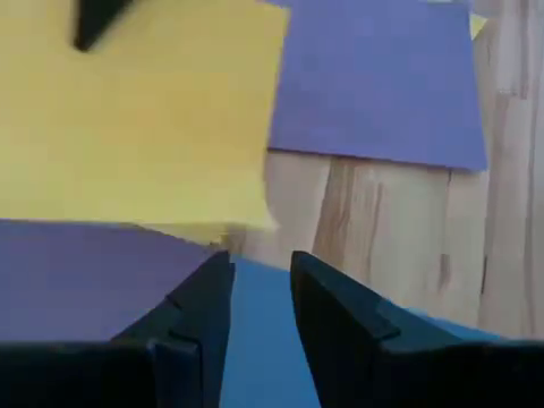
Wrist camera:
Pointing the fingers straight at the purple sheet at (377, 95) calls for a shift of 6 in to the right and 1 in up.
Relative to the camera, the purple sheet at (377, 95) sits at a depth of 17 in.
